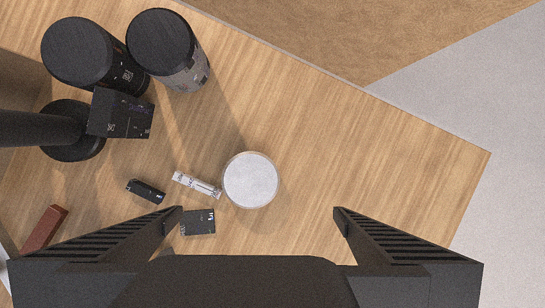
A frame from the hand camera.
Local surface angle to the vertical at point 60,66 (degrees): 90
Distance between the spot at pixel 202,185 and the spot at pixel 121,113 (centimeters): 14.2
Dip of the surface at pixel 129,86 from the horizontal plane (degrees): 90
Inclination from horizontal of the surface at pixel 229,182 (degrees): 0
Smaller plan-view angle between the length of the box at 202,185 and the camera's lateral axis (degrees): 25
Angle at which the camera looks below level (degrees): 85
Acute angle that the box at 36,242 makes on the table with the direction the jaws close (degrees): 57
